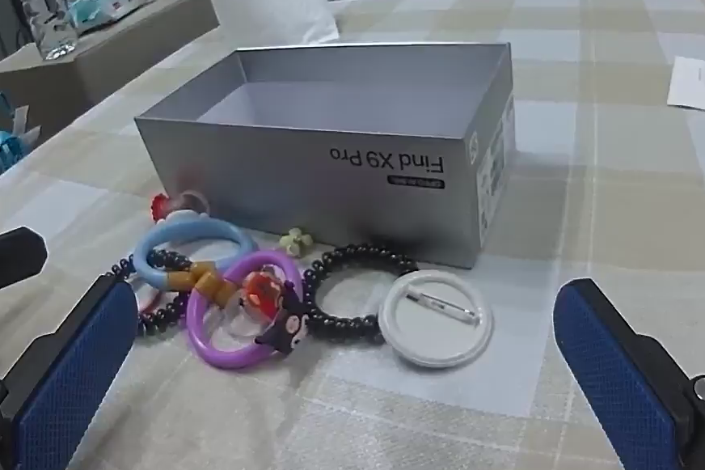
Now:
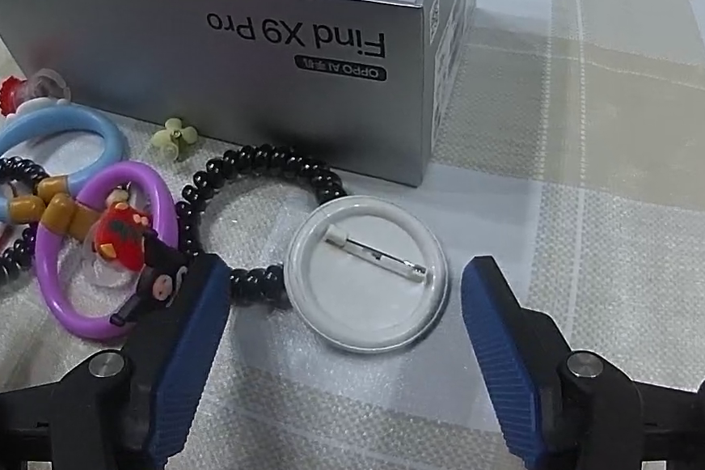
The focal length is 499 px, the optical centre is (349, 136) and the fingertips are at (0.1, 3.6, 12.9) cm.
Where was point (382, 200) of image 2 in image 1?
[445, 272]
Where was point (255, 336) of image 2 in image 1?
[357, 362]
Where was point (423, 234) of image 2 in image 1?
[474, 293]
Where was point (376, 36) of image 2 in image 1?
[437, 159]
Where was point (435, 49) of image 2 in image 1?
[476, 169]
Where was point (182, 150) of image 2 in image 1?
[301, 249]
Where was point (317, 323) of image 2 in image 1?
[403, 349]
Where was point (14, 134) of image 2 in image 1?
[164, 233]
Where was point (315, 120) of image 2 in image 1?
[399, 222]
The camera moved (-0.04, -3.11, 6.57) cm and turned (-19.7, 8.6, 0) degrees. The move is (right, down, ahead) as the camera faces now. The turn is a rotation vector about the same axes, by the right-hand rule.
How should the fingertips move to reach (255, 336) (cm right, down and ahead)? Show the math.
Match in image 1: (357, 362)
Lens distortion: significant, but it mostly cancels in the depth
With the camera's turn undone = (357, 362) rotated by (19.7, -8.6, 0) degrees = (284, 177)
Disparity in y = 177 - 336 = -159 px
Pixels from centre = 177 - 136 = 41 px
Depth = (focal length * move down - pixels from centre * move ahead) / disparity = (499 * (-3.11) - 41 * 6.57) / (-159) = (-1551.89 - 269.37) / (-159) = -1821.26 / (-159) = 11.5 cm
Right of the camera ~ -2.3 cm
Down from the camera ~ 4.9 cm
Offset = (right, down, depth) - fingertips = (-2.3, 4.9, 11.5) - (0.1, 3.6, 12.9) = (-2.4, 1.3, -1.4) cm
Between the fingers? maybe
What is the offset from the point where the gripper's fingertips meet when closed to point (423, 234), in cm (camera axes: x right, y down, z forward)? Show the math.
Match in image 1: (474, 293)
Lens distortion: too large to triangulate
Depth by eye ~ 13.1 cm
Right of the camera = (x - centre x) * depth / focal length = (423 - 349) * 13.1 / 499 = 1.9 cm
Down from the camera = (y - centre y) * depth / focal length = (234 - 136) * 13.1 / 499 = 2.6 cm
Offset = (right, down, depth) - fingertips = (1.9, 2.6, 13.1) - (0.1, 3.6, 12.9) = (1.8, -1.0, 0.2) cm
Between the fingers? yes
